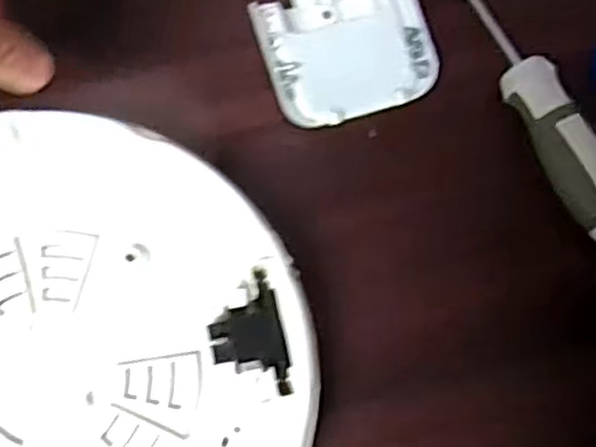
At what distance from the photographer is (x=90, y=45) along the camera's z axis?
1.085 ft

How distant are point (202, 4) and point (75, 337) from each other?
0.172 metres

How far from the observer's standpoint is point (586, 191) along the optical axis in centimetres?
31.4

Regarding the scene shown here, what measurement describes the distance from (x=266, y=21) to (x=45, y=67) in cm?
11.4

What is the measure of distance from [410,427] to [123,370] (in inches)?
4.96

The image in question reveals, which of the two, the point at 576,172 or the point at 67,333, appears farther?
the point at 576,172

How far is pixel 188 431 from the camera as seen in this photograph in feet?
0.917

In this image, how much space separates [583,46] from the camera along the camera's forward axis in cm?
35.5

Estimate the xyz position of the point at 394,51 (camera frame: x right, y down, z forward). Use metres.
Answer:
(0.043, -0.077, 0.337)

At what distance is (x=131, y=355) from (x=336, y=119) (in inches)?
5.35

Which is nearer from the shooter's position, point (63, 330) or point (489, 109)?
point (63, 330)

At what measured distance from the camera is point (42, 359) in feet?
0.922

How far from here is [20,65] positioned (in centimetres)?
24.0

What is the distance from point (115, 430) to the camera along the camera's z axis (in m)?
0.274

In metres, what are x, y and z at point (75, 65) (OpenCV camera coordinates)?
(-0.100, -0.071, 0.322)

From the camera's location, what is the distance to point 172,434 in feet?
0.911

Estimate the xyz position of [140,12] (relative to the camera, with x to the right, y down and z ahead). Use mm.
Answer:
(-75, -100, 344)

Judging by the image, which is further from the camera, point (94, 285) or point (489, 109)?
point (489, 109)

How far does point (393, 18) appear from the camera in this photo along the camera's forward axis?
34.0 cm

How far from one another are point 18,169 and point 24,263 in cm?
4.2

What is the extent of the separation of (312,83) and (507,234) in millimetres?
111
